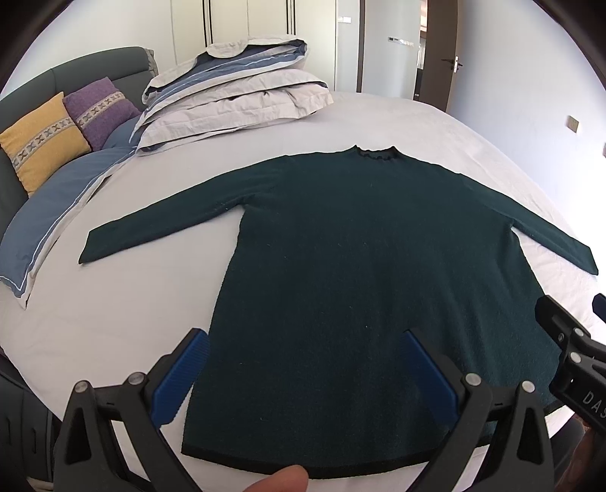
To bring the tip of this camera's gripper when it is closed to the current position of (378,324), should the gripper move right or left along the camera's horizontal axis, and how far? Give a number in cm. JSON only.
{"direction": "right", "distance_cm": 7.4}

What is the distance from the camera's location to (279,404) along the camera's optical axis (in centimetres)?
16.3

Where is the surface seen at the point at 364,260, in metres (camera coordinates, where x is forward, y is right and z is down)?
(0.268, 0.073, 0.001)

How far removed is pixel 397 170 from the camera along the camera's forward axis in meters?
0.429

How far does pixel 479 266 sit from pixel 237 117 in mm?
758

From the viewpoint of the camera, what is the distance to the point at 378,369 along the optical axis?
7.20 inches

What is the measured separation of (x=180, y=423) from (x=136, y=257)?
0.265 metres

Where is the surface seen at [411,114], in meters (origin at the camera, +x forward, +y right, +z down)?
(0.817, 0.491, -0.658)

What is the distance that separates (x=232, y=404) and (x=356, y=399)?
4.11 inches

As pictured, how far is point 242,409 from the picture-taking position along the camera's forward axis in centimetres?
15.8

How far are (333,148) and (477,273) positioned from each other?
0.446 metres

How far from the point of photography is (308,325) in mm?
213

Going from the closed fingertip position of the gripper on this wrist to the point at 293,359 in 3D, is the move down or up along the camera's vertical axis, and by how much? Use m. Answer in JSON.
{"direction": "down", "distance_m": 0.053}

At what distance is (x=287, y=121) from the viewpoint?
0.683 m

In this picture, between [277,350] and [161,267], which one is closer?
[277,350]

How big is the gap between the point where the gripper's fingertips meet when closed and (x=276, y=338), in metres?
0.086

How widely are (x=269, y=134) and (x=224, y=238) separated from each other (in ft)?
1.487

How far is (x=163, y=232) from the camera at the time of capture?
0.330m

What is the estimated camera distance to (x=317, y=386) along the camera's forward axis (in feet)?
0.573

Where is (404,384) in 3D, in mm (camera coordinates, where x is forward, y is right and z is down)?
(172, 91, 111)

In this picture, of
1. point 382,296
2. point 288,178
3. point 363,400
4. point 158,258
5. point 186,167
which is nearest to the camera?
point 363,400

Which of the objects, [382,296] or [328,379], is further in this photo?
[382,296]

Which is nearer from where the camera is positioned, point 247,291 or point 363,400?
point 363,400

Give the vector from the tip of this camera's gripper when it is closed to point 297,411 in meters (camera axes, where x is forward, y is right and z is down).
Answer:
(0.029, -0.004, 0.088)

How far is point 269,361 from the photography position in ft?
0.619

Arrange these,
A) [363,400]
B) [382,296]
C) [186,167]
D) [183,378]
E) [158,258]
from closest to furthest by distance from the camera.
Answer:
[183,378]
[363,400]
[382,296]
[158,258]
[186,167]

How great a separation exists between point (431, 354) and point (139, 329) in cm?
29.9
